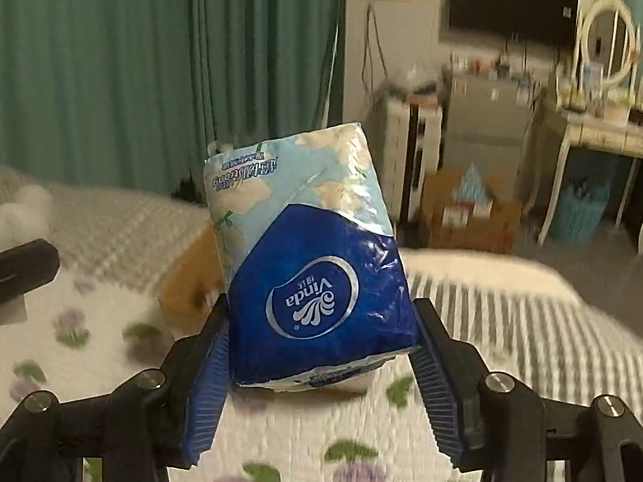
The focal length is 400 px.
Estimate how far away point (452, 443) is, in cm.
6.6
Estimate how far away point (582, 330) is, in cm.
41.2
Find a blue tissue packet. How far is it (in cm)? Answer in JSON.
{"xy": [313, 273], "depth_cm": 10.0}
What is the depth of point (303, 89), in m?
2.226
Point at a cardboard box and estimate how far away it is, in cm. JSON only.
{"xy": [191, 287], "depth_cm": 41.8}
